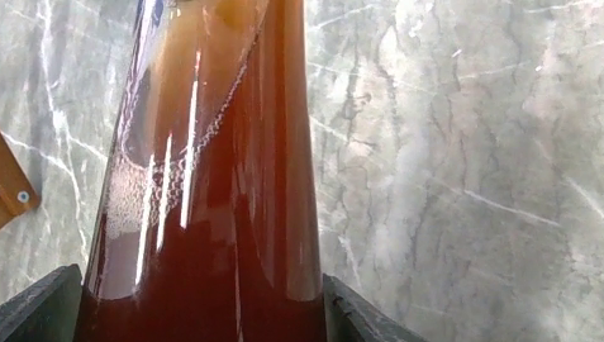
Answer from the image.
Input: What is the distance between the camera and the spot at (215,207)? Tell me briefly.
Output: It's 9.6 cm away.
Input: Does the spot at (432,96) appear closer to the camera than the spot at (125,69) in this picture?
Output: Yes
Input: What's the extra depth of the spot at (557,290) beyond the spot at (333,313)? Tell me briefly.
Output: The spot at (557,290) sits 5.1 cm further back.
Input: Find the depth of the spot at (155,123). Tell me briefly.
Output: It's about 9.6 cm away.
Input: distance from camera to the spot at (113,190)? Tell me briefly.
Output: 10.0 cm, roughly.
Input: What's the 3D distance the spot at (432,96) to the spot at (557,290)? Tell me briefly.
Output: About 8.1 cm, straight-line.
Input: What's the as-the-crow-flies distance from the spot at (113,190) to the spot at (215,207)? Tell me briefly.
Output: It comes to 2.1 cm.
